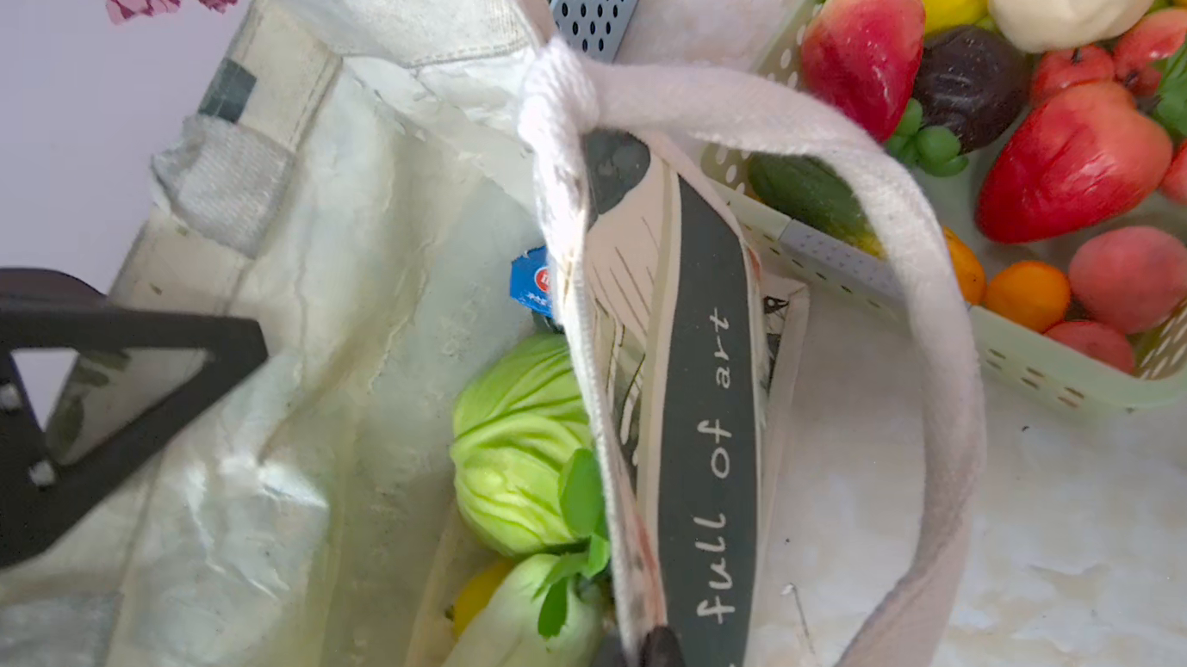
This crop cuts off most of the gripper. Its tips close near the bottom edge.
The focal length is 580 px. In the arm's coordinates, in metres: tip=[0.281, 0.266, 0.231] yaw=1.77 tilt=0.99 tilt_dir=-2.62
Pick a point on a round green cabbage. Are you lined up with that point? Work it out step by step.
Round green cabbage: at (521, 415)
Going straight down, the gripper lands at: (831, 639)
Offset right in the picture ≈ -0.096 m
Offset up in the picture ≈ 0.081 m
Picture right, in the arm's axes = (cos(yaw), sin(yaw)) = (cos(1.77), sin(1.77)) = (-0.198, 0.980)
Picture up, in the arm's axes = (-sin(yaw), cos(yaw)) = (-0.980, -0.198)
Move = offset right · picture right + offset up · picture up = -0.096 · (-0.198, 0.980) + 0.081 · (-0.980, -0.198) = (-0.060, -0.110) m
New position = tip + move = (0.281, 0.266) + (-0.060, -0.110) = (0.221, 0.156) m
Length of the move = √((-0.060)² + (-0.110)²) = 0.125 m
Lined up (within 0.02 m)? 0.125 ≥ 0.02, so no
